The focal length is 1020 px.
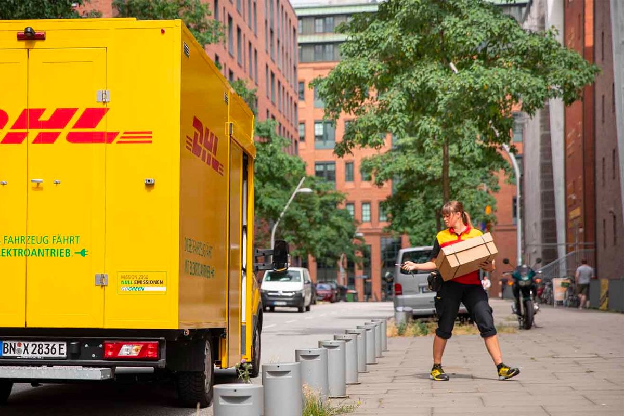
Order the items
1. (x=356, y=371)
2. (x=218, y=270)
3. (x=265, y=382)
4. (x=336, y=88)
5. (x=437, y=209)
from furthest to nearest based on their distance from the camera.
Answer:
(x=437, y=209) → (x=336, y=88) → (x=356, y=371) → (x=218, y=270) → (x=265, y=382)

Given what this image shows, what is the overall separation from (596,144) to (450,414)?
39476 mm

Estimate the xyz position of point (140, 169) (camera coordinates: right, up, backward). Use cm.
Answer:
(-120, 27, -715)

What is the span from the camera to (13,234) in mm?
7203

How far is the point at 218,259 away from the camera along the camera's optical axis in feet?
28.0

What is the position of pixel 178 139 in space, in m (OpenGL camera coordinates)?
(-0.93, 0.48, -7.15)

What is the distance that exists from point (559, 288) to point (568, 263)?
949cm

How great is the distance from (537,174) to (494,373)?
52.3 metres

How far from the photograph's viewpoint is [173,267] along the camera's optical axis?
7035 mm

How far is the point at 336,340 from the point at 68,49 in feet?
12.8

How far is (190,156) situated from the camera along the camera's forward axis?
7.46 m

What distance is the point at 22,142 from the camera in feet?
23.8

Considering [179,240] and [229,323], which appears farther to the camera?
[229,323]

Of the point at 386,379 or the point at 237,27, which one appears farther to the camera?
the point at 237,27

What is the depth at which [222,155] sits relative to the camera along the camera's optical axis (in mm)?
8773

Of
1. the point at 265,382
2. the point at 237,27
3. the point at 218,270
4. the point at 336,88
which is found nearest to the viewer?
the point at 265,382

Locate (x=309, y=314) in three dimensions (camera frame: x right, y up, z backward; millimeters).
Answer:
(-100, -3752, -35906)

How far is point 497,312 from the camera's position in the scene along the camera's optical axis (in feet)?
120

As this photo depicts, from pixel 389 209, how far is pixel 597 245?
31.9 ft

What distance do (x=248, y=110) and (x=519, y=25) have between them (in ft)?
37.0

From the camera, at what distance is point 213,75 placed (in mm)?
8453

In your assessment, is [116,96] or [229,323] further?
[229,323]

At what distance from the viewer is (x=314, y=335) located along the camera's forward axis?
20.9m
